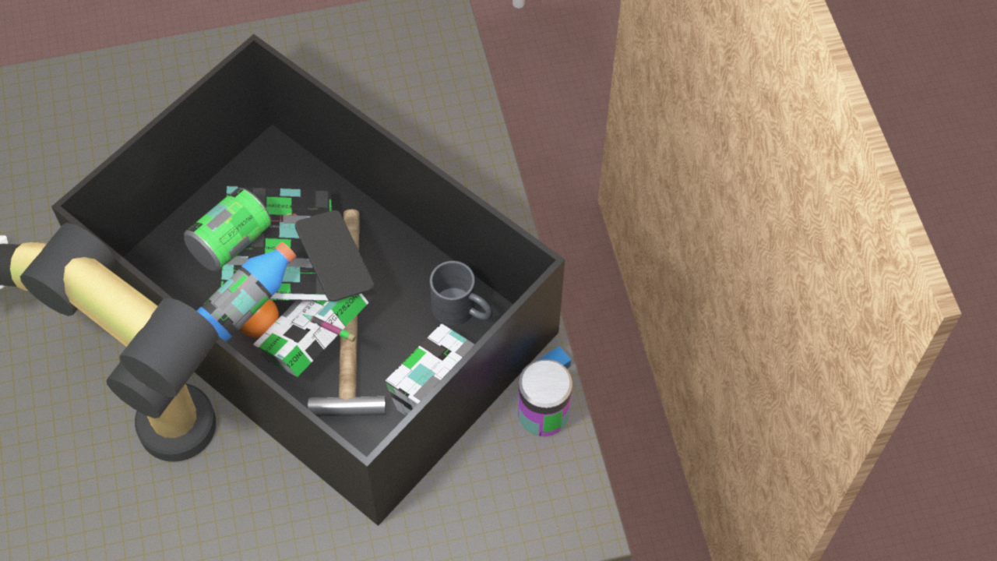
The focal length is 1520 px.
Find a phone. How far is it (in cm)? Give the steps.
Position in the image: (334, 255)
Edge pixels: (312, 265), (355, 246)
Size in the image = sqrt((355 - 312)^2 + (265 - 246)^2) = 47 px
Real size ≈ 6.9 cm
Depth = focal length * real size / size in the image = 1520 * 6.9 / 47 = 223.1 cm
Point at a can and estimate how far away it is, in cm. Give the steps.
Position in the image: (227, 229)
Edge pixels: (194, 257), (260, 201)
Size in the image = sqrt((260 - 194)^2 + (257 - 201)^2) = 87 px
Real size ≈ 12.5 cm
Depth = focal length * real size / size in the image = 1520 * 12.5 / 87 = 218.4 cm
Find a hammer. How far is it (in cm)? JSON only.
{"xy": [348, 365], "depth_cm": 221.3}
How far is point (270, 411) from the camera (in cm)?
207.9
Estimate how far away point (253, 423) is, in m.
2.198
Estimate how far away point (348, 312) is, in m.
2.191
